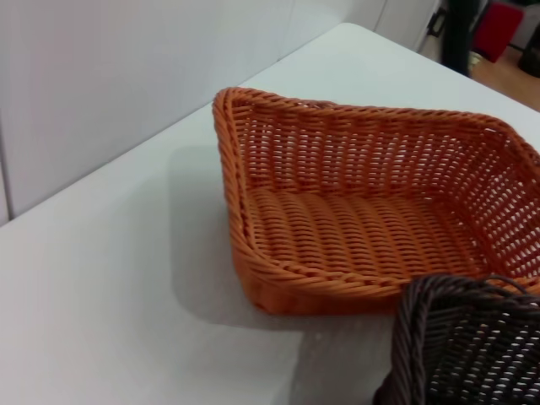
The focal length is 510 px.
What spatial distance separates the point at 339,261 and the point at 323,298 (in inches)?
4.00

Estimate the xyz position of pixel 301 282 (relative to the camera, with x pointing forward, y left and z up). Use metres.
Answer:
(0.300, -0.022, -0.045)

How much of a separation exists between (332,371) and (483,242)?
210mm

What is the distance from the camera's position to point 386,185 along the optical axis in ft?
1.66

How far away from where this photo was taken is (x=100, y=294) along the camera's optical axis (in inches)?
14.47

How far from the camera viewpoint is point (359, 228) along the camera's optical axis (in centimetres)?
46.4

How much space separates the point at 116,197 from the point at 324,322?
0.20 meters

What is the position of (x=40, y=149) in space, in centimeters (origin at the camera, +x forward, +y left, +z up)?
(38.0, 16.4, 4.0)

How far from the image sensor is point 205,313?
37.5 cm

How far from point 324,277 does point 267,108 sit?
0.18 m

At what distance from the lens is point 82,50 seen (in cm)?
36.3

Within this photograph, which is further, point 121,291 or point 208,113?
point 208,113

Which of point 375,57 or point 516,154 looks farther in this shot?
point 375,57

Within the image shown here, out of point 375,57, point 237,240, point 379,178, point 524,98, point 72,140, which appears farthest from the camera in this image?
point 524,98

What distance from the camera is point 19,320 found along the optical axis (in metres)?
0.34

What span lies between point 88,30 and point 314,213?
23.5 cm

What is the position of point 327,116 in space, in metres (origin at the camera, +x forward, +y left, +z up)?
(0.455, -0.056, 0.078)

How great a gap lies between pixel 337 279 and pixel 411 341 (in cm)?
5.5

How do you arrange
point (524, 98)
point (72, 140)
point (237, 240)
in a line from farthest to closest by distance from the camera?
point (524, 98), point (72, 140), point (237, 240)

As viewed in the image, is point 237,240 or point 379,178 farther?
point 379,178

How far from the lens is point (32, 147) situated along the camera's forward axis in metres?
0.37

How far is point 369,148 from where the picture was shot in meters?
0.48

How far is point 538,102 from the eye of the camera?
2.83 metres
